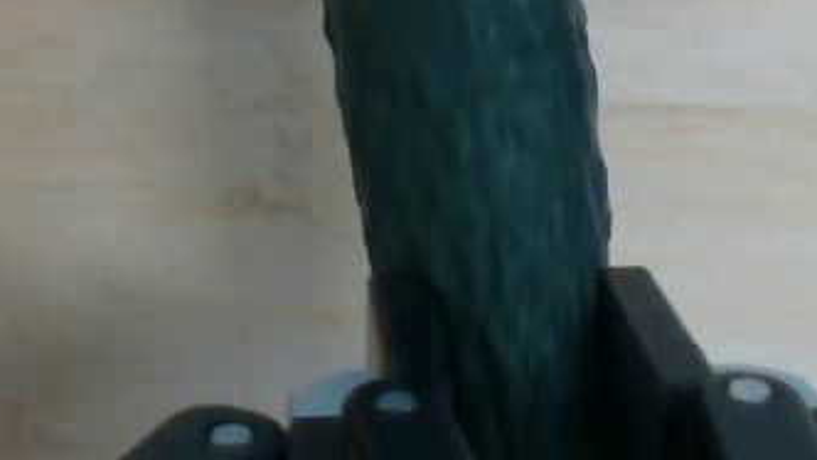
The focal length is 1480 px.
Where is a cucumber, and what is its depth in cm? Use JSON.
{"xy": [449, 38], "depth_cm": 19.3}
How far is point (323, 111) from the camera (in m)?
0.297
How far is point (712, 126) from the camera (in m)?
0.298
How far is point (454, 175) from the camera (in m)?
0.190
